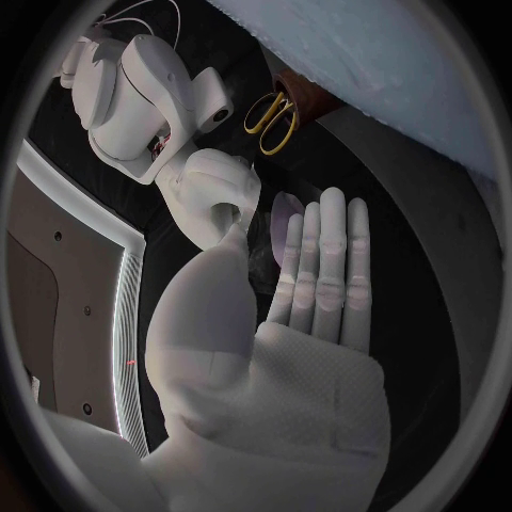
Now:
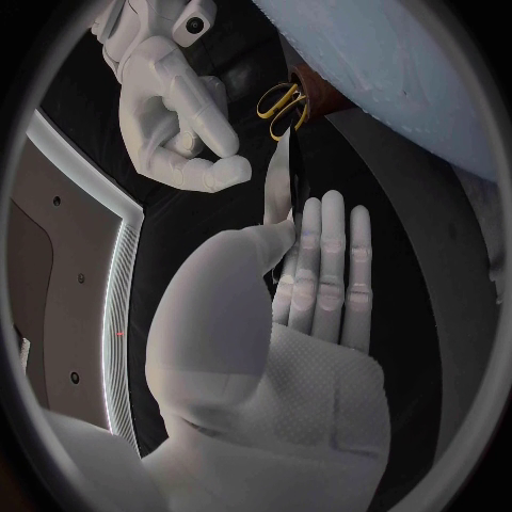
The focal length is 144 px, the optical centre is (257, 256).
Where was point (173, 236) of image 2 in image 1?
[175, 261]
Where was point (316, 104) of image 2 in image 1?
[304, 109]
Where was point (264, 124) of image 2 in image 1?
[253, 140]
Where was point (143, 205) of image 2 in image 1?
[144, 232]
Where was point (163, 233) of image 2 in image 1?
[166, 258]
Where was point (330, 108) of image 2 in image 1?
[320, 111]
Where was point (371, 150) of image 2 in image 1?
[367, 148]
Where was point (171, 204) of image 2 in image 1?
[171, 229]
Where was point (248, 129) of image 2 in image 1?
[240, 145]
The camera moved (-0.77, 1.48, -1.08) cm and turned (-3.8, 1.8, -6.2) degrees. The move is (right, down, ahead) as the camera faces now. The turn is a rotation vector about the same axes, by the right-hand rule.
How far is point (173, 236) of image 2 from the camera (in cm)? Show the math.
Match in image 1: (175, 261)
Lens distortion: too large to triangulate
Depth ~ 90.3 cm
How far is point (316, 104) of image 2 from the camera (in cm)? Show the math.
Match in image 1: (304, 109)
Lens distortion: too large to triangulate
Depth ~ 16.7 cm
